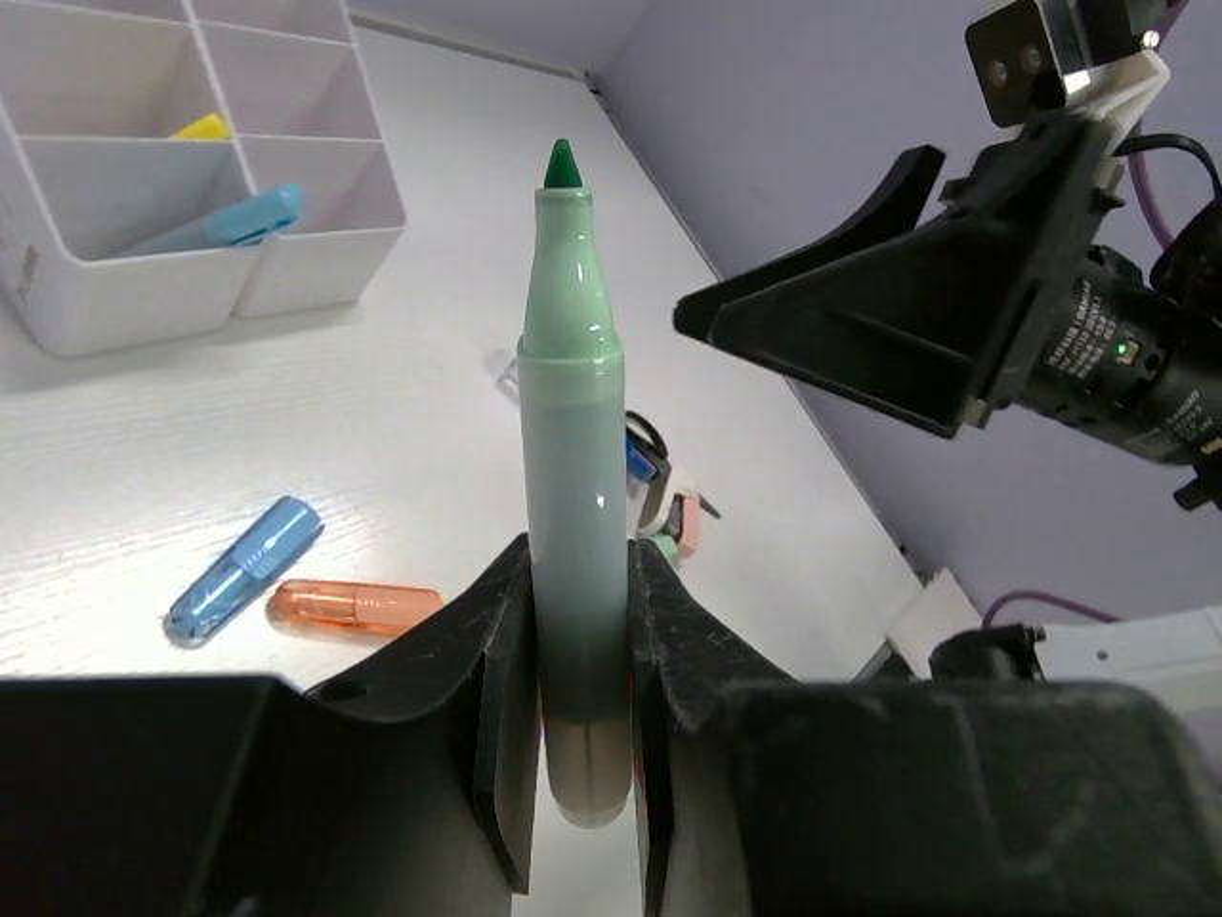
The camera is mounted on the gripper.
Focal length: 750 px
- I'd like the real length of the blue marker at (287, 530), please. Tell me briefly.
- About 8.5 cm.
- What would you say the width of the blue marker at (287, 530) is? Tell me briefly.
- 2.4 cm, roughly.
- Which of the pale-green marker at (569, 352) and the orange marker at (337, 606) is the camera farther from? Tell me briefly.
- The farther one is the orange marker.
